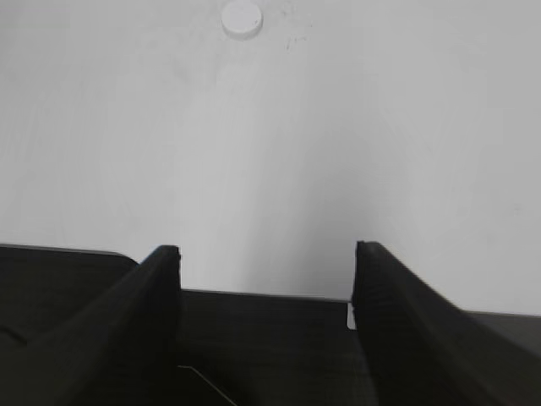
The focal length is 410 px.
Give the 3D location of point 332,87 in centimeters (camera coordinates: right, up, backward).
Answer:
(5.3, 8.8, -36.6)

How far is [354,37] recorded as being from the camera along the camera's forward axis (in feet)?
1.252

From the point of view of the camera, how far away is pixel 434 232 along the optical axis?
32.6cm

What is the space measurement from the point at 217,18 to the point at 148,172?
16.1cm

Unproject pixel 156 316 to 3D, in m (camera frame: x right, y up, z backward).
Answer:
(-0.027, -0.030, -0.097)

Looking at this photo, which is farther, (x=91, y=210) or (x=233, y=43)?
(x=233, y=43)

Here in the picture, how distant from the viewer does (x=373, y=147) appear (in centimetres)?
34.8

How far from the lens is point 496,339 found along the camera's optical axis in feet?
0.240

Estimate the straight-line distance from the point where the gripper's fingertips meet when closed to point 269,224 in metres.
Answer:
0.206

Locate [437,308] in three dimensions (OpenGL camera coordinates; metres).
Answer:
(0.033, -0.024, -0.084)

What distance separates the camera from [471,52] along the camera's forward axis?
37.7cm

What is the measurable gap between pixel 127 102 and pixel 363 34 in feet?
0.723

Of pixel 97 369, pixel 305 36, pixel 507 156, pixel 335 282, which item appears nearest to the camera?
pixel 97 369

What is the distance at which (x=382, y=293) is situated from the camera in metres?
0.097

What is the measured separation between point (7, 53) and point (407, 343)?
421mm

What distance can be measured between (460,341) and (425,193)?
11.04 inches

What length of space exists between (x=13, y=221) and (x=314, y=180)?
0.238m

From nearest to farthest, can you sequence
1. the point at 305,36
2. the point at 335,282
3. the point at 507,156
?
the point at 335,282, the point at 507,156, the point at 305,36

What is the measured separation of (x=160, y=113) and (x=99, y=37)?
98 mm

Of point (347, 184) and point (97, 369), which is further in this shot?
point (347, 184)

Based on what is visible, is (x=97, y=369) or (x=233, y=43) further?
(x=233, y=43)

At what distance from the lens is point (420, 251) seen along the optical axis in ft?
1.054

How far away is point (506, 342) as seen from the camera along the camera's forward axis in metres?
0.072

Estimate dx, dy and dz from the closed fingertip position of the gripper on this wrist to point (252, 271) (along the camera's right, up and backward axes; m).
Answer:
(-0.014, -0.039, -0.194)

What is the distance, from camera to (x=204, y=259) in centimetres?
31.7

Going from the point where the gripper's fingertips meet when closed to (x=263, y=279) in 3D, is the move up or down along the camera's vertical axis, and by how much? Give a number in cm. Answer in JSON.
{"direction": "down", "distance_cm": 4.4}

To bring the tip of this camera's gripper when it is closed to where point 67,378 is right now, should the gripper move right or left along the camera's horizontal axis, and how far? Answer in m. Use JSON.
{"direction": "left", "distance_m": 0.029}
